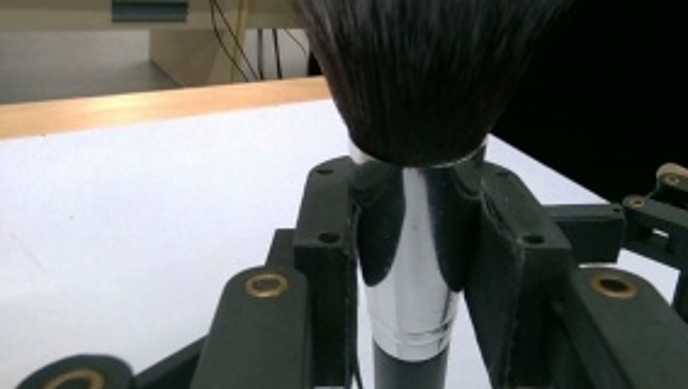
how about the brush @ x=421, y=125, is it farther than 3 cm from the camera

Yes

Range to pixel x=122, y=346? Tell me briefly.

Somewhere near 24.7 cm.

Estimate the camera's range to pixel x=587, y=300. Tell me briefly.

About 6.7 cm.

Depth of pixel x=681, y=329 from the viewer? Tell me briefly.

Its depth is about 6.1 cm.

Please compare pixel x=582, y=363 and pixel x=147, y=205 and say which is nearer to the camera. Tell me briefly.

Pixel x=582, y=363, by the look of it.

How far is it from pixel x=302, y=164 over to pixel x=122, y=346? Tell me briefly.

roughly 21.1 cm

please estimate depth for pixel x=302, y=164
Tell me briefly.

Roughly 42.3 cm from the viewpoint.

Report the depth value at pixel x=91, y=10. Tell me briefly.

Pixel x=91, y=10 sits about 134.3 cm away.

